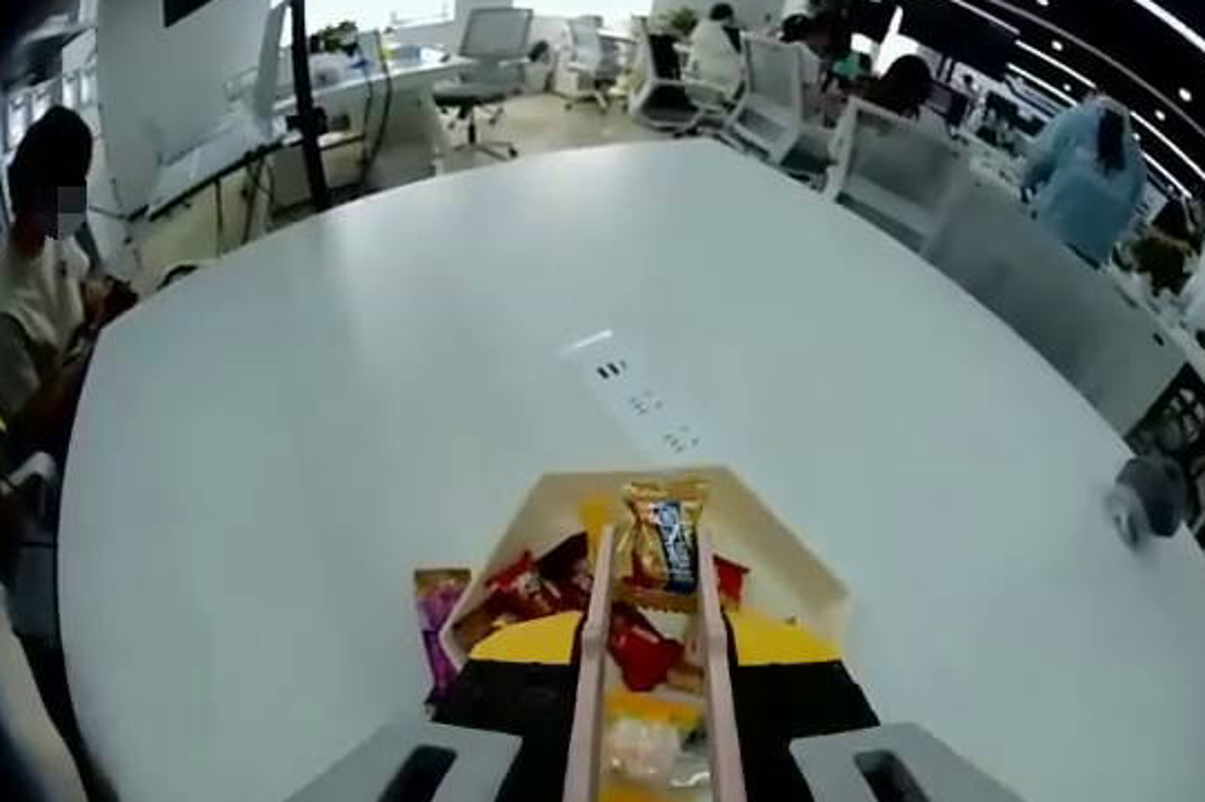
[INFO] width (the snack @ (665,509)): 0.8 in
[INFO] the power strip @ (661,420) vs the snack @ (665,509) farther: The power strip
